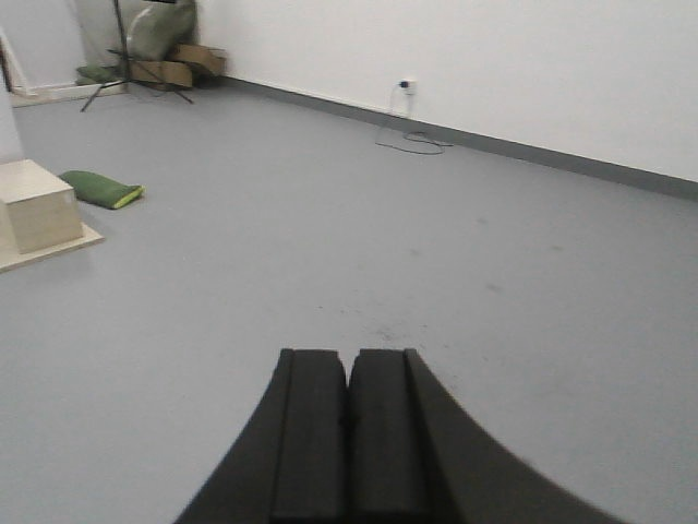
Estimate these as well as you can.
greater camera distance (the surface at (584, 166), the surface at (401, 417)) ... The surface at (584, 166)
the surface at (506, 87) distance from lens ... 3.1 metres
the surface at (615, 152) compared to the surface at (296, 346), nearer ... The surface at (296, 346)
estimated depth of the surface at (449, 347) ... 1.5 metres
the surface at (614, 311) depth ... 1.7 metres
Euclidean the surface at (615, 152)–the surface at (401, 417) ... 3.1 metres
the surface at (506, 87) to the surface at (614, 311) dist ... 1.8 metres
